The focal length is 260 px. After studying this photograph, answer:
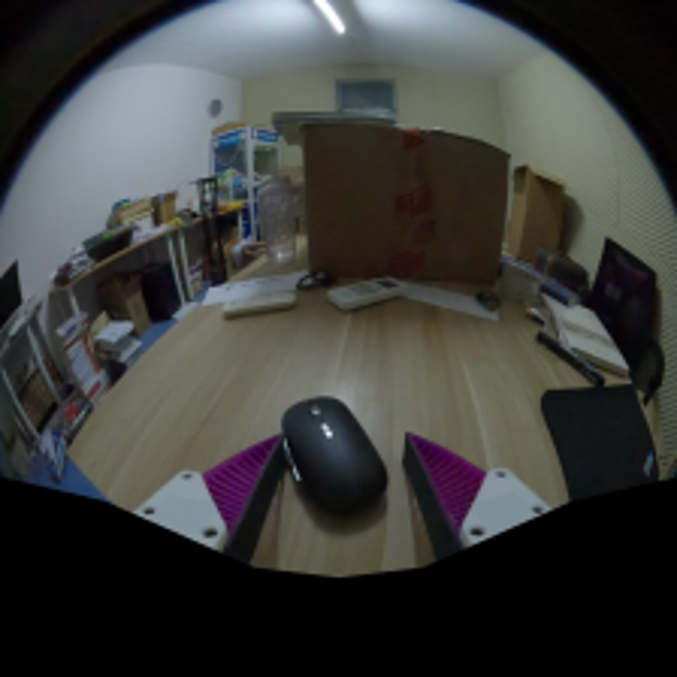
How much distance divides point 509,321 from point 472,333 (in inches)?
3.91

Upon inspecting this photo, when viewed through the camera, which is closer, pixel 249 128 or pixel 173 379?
pixel 173 379

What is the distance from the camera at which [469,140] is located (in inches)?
13.30

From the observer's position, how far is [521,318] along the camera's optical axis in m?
0.382

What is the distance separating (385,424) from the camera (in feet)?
0.718

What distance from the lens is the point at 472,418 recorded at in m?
0.217

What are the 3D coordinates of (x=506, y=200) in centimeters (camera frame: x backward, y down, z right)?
(-39.6, -27.5, 33.6)

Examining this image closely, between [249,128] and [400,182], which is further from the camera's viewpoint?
[249,128]

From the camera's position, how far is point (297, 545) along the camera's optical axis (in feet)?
0.423

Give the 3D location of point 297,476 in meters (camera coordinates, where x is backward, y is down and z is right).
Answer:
(-0.166, 0.097, -0.029)

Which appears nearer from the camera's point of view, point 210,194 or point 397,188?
point 397,188

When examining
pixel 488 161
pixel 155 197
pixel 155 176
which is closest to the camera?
pixel 488 161

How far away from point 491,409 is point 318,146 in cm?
47.3

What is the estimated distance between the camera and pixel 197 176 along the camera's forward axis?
2471 mm

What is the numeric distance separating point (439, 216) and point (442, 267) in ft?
0.345

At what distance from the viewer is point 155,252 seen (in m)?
2.016

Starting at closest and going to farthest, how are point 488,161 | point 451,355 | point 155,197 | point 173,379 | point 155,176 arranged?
point 173,379 < point 451,355 < point 488,161 < point 155,197 < point 155,176

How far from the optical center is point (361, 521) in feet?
0.477

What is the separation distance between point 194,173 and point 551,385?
3.605 m

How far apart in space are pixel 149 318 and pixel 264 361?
2.173m

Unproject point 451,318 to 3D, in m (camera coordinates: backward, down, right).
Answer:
(-0.376, -0.029, 0.171)

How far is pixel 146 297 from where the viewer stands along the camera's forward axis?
176.8 cm

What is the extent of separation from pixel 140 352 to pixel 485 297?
1.773 metres
